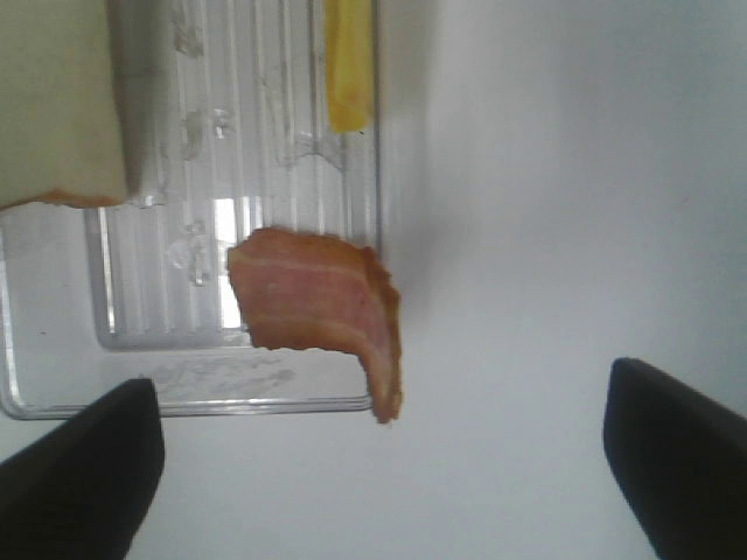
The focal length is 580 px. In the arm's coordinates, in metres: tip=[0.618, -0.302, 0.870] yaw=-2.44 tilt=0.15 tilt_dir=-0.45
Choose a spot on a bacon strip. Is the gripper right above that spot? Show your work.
Bacon strip: pixel (309, 291)
Going straight down, the gripper lands at: (383, 295)
Gap right in the image ≈ -0.030 m
Gap up in the image ≈ -0.009 m
Image right, in the arm's axes = (cos(yaw), sin(yaw)) = (cos(-2.44), sin(-2.44)) = (-0.764, -0.645)
Image up, in the arm's axes = (-sin(yaw), cos(yaw)) = (0.645, -0.764)
Move = gap right × image right + gap up × image up = -0.030 × (-0.764, -0.645) + (-0.009) × (0.645, -0.764) = (0.017, 0.026) m
New position = tip + move = (0.618, -0.302) + (0.017, 0.026) = (0.635, -0.276) m
Distance to move = √(0.017² + 0.026²) = 0.031 m
Lined up (within 0.02 m)? 0.031 ≥ 0.02, so no
